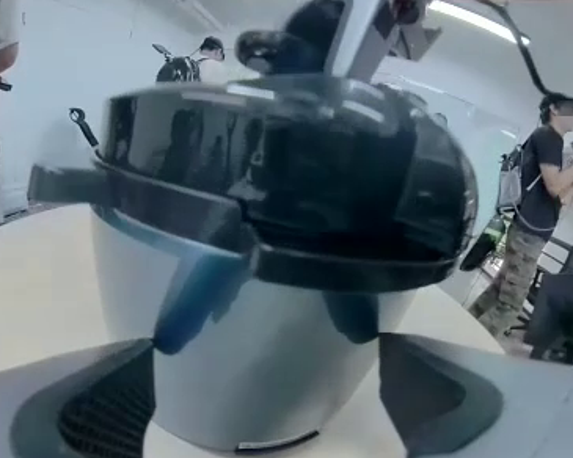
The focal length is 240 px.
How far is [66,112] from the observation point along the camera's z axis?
1.861 meters

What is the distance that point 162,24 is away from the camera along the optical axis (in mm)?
2583

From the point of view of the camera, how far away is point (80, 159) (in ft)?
7.387

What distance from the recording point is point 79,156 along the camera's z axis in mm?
2219

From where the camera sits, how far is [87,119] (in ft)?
7.089

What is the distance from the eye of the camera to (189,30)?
311.7 cm

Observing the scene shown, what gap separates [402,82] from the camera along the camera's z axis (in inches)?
114.21
